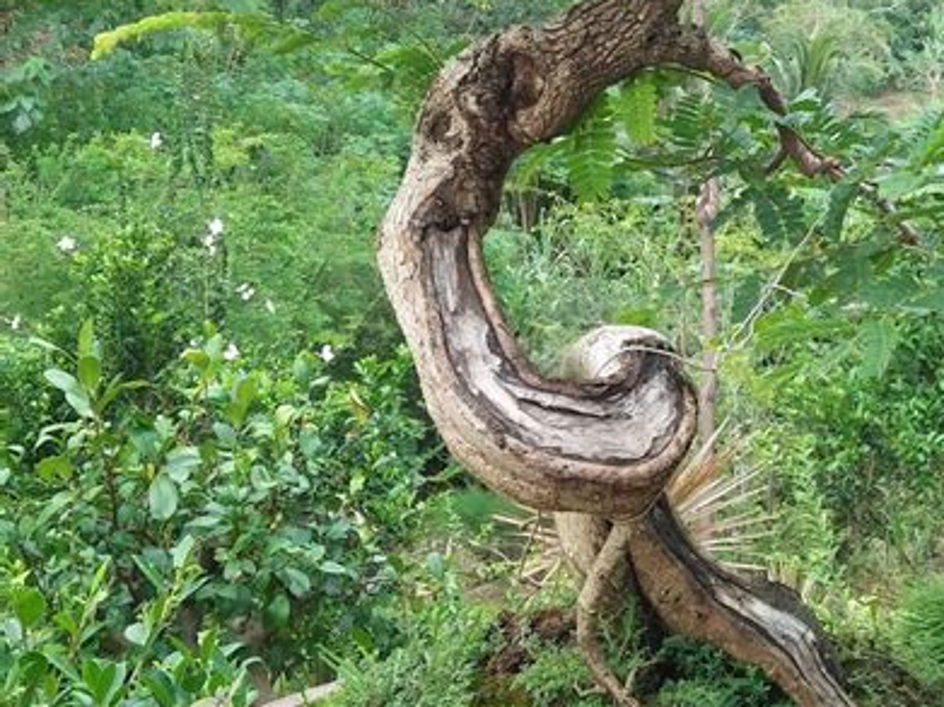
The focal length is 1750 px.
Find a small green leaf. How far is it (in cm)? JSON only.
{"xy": [155, 27], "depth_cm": 68.8}
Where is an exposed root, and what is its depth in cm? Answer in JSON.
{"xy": [592, 623], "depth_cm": 79.6}
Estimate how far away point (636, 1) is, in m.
0.727
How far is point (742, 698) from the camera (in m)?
0.797
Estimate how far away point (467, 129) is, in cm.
75.7
